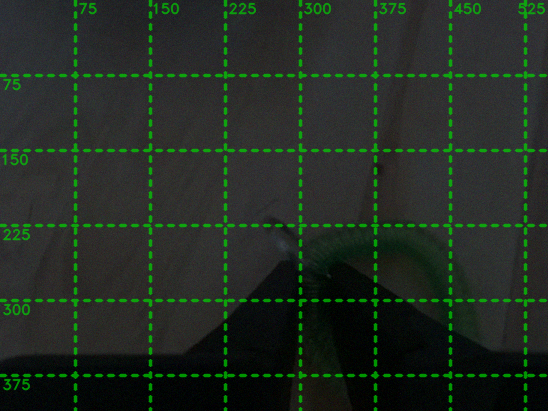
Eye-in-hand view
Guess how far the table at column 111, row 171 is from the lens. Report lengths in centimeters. approx. 12.4 cm
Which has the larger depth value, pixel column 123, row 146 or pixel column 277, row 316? pixel column 123, row 146
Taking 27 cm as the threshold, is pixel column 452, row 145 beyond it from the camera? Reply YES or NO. NO
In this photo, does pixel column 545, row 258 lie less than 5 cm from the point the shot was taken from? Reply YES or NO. NO
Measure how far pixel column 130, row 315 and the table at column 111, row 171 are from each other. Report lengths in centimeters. approx. 4.8 cm
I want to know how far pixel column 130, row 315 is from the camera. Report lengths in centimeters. approx. 11.5 cm
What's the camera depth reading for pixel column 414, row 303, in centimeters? approx. 11.2 cm
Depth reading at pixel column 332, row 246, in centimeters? approx. 10.5 cm
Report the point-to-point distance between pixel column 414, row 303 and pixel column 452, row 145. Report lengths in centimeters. approx. 5.5 cm
